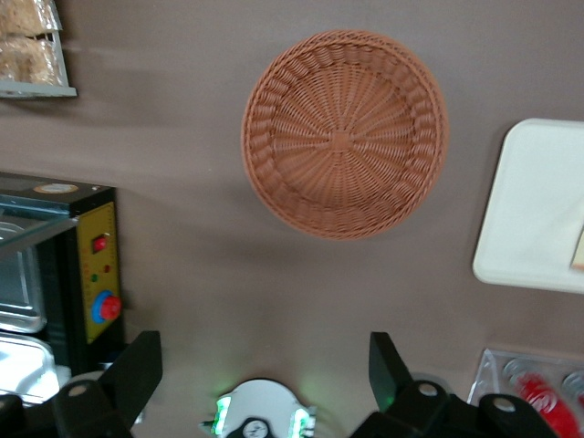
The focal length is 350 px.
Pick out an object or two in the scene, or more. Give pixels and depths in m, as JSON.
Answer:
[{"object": "tray", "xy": [534, 211], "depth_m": 0.563}]

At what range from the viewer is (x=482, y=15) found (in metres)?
0.489

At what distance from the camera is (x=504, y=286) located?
0.608 metres

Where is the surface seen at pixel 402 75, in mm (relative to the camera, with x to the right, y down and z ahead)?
(150, -205, 487)

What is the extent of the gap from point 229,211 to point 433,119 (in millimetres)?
354

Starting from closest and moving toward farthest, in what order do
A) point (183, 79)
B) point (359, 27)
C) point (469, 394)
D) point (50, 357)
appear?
point (359, 27) → point (183, 79) → point (50, 357) → point (469, 394)

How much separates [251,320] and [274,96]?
41.0cm

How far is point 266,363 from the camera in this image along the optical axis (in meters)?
0.708

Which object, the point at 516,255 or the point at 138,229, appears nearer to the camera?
the point at 516,255

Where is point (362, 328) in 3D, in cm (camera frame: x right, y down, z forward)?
(12.7, 19.5, 66.1)

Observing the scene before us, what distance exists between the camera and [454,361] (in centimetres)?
66.4

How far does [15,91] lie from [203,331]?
0.499 m

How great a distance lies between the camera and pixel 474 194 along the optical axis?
1.854 ft

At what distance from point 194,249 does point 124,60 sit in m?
0.330

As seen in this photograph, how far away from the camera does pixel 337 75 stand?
1.699ft

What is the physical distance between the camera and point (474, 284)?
2.007 ft

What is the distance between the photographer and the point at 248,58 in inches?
21.16

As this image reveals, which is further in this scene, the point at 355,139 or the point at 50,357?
the point at 50,357
